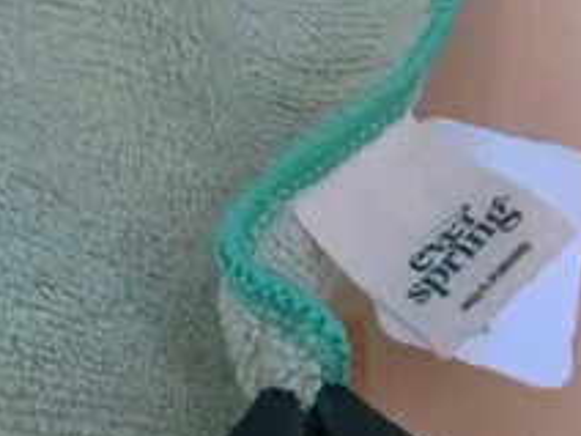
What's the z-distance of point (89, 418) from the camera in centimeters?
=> 13.9cm
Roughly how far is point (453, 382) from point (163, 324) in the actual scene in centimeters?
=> 6.0cm
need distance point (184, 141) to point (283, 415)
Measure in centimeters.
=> 6.9cm
